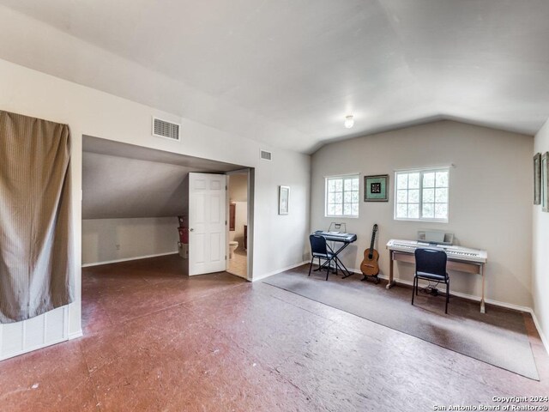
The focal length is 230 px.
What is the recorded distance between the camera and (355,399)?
1640 mm

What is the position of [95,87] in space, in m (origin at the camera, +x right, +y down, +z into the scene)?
(-1.85, -1.23, 2.34)

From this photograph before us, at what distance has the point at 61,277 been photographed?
85.8 inches

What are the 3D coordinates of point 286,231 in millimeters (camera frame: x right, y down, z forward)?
(247, 539, 4828)

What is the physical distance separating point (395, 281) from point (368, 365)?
256 centimetres

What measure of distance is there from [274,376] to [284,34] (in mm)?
2742

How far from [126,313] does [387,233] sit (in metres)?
4.33

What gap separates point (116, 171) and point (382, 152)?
471cm

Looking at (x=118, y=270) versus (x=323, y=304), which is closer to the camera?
(x=323, y=304)

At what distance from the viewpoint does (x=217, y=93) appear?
277 centimetres

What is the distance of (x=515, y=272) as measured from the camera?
10.3ft

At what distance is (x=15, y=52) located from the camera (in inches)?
73.7

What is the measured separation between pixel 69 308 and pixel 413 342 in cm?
355

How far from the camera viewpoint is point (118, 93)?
248 cm

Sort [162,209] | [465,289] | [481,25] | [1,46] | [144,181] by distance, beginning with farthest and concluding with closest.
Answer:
1. [162,209]
2. [144,181]
3. [465,289]
4. [1,46]
5. [481,25]

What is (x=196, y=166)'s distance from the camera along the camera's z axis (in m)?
4.05

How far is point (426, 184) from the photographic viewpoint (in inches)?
154

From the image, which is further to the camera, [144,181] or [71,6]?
[144,181]

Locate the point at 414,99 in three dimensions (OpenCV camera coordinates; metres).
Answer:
(1.79, -1.37, 2.90)

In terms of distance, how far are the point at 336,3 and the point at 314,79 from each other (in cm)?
94

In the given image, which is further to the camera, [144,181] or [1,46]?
[144,181]

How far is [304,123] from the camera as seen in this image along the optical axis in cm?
376

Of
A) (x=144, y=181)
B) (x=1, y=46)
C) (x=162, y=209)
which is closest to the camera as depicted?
(x=1, y=46)
